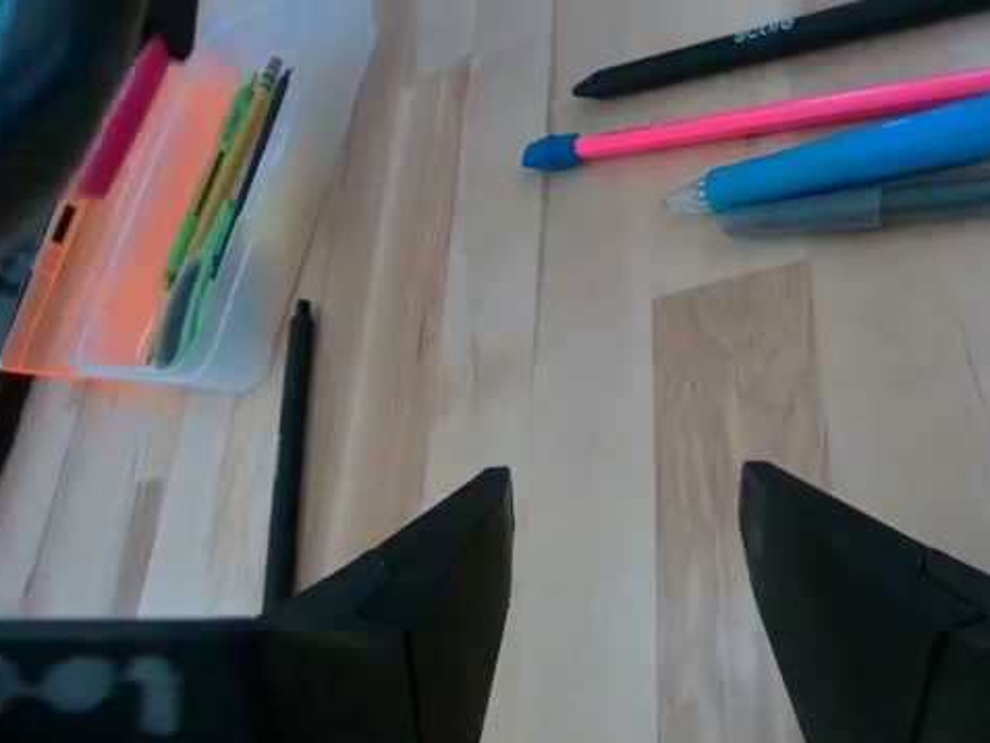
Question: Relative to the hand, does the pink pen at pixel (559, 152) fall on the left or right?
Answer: left

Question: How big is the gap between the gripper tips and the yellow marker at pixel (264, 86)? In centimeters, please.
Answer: 37.7 centimeters

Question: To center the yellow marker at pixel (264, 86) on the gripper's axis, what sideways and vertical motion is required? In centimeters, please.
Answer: left 18.6 centimeters, up 8.4 centimeters

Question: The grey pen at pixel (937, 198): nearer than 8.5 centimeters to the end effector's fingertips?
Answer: no

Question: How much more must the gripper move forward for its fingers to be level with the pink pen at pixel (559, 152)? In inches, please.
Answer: 6.0 inches

